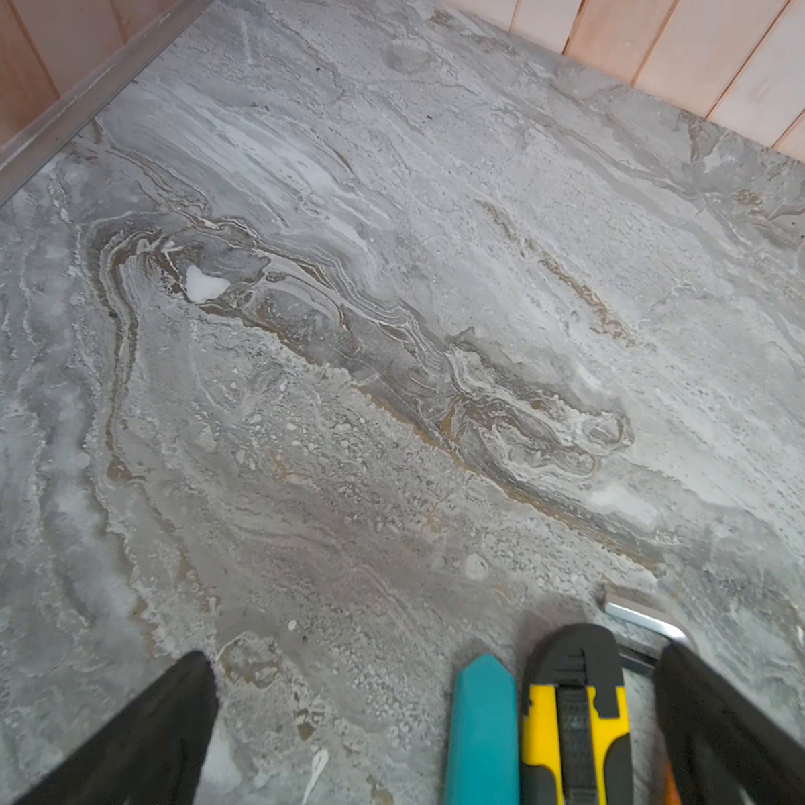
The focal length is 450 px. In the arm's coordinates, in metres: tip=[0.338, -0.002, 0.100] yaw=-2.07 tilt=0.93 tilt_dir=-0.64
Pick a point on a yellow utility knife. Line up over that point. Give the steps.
Yellow utility knife: pixel (572, 718)
Where the gripper would land: (385, 664)
Error right in the image ≈ 0.067 m
Error up in the image ≈ -0.017 m
Image right, in the arm's axes = (cos(yaw), sin(yaw)) = (cos(-2.07), sin(-2.07)) = (-0.479, -0.878)
Image up, in the arm's axes = (-sin(yaw), cos(yaw)) = (0.878, -0.479)
Move = error right * image right + error up * image up = 0.067 * (-0.479, -0.878) + (-0.017) * (0.878, -0.479) = (-0.047, -0.051) m
Goal = tip + move = (0.338, -0.002) + (-0.047, -0.051) = (0.291, -0.053) m
Distance to move = sqrt((-0.047)^2 + (-0.051)^2) = 0.069 m
Lined up already (within 0.02 m)? 0.069 >= 0.02, so no
